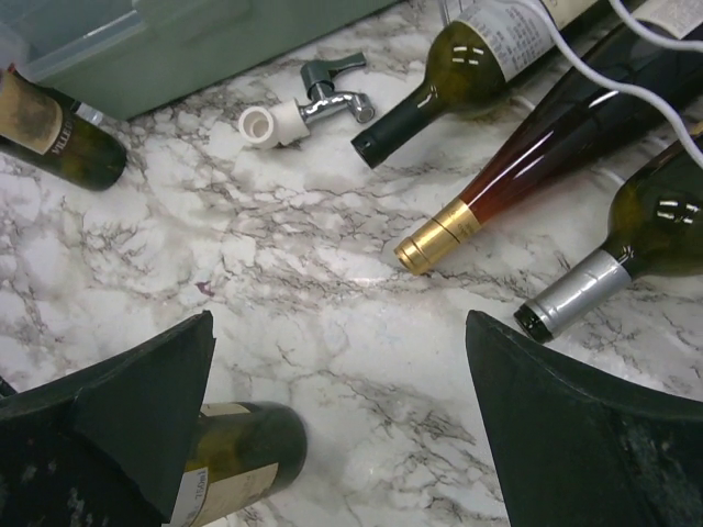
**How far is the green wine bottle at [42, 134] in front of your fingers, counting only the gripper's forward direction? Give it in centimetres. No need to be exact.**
30

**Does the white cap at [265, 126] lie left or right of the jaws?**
left

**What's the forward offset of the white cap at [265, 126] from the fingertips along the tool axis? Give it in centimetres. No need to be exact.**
28

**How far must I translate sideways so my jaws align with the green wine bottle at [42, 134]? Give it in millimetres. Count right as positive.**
-307

